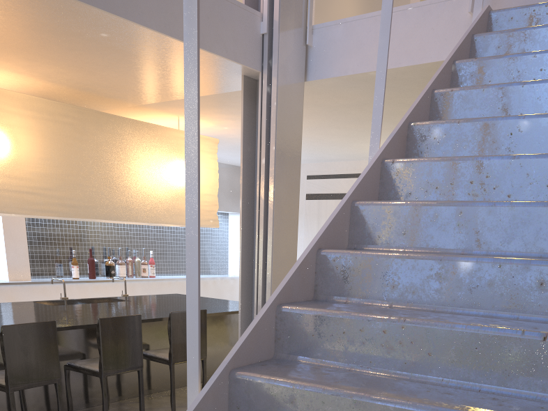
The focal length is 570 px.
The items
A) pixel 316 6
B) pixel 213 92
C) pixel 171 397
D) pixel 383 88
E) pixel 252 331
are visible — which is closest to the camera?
pixel 252 331

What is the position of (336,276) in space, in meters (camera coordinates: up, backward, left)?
(-0.11, -1.02, -0.11)

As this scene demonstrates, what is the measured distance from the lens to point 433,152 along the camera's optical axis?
134cm

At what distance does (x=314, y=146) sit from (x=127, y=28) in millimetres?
1963

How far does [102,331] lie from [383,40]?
130cm

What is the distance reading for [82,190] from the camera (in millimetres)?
2602

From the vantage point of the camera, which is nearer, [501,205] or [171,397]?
[501,205]

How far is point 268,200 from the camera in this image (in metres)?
2.20

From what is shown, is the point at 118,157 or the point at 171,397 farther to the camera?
the point at 118,157

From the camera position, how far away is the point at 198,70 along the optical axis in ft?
2.70

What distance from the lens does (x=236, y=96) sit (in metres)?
2.62

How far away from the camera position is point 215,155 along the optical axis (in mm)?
3215

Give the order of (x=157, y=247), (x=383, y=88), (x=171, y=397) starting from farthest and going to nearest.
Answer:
(x=157, y=247)
(x=171, y=397)
(x=383, y=88)

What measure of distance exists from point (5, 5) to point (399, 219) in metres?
1.23

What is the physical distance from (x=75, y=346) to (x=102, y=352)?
322 mm

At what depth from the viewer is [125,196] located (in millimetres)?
2766

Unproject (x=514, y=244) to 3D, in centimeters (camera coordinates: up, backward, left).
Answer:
(-6, -99, -39)

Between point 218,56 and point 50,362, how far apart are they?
111 centimetres

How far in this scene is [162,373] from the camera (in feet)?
8.58

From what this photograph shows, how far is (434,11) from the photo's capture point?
6.75ft

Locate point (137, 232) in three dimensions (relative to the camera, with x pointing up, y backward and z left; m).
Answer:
(-0.18, -4.23, 0.94)

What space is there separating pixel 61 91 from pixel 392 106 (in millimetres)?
1338

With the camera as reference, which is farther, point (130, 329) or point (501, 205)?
point (130, 329)
